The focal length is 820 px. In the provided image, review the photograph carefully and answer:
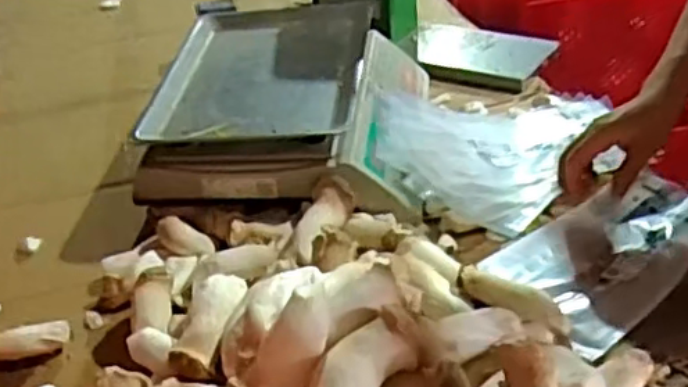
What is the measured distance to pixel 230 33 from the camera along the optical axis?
105.4cm

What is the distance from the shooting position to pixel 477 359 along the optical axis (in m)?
0.635

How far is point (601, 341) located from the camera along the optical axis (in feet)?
2.327

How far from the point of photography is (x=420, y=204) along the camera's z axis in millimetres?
866

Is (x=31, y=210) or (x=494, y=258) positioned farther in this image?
(x=31, y=210)

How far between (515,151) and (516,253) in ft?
0.618

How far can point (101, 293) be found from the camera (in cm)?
81.8

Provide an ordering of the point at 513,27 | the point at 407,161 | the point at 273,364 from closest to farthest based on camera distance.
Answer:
the point at 273,364 < the point at 407,161 < the point at 513,27

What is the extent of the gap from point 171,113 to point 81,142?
24.4cm

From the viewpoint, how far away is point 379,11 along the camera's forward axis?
117.1 cm

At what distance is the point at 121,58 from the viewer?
1302mm

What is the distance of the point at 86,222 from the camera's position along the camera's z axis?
933mm

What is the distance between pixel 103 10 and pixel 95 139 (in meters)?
0.481

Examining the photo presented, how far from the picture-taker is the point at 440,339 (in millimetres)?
633

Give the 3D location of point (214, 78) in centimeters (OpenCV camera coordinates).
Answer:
(-15.3, -13.6, 96.2)

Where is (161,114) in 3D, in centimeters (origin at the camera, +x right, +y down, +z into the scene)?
(-19.8, -8.6, 88.5)

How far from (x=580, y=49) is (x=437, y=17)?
0.785ft

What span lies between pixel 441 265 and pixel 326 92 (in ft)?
0.850

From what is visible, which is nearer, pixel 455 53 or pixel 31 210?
pixel 31 210

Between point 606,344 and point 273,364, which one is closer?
point 273,364

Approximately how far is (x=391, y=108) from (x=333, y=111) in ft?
0.330

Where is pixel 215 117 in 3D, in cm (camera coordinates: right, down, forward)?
(-14.1, -8.4, 89.4)

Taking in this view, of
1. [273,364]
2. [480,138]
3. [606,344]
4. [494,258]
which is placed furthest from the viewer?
[480,138]
